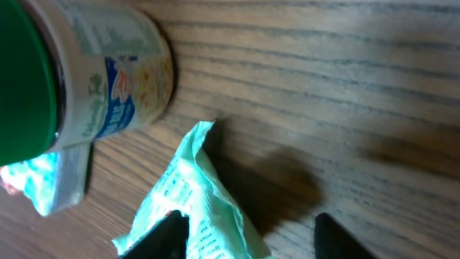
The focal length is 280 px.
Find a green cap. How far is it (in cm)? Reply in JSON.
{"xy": [20, 83], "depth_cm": 8.5}
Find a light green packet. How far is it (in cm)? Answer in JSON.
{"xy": [228, 250], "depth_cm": 10.7}
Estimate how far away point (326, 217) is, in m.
0.088
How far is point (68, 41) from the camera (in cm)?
9.9
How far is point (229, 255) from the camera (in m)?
0.107
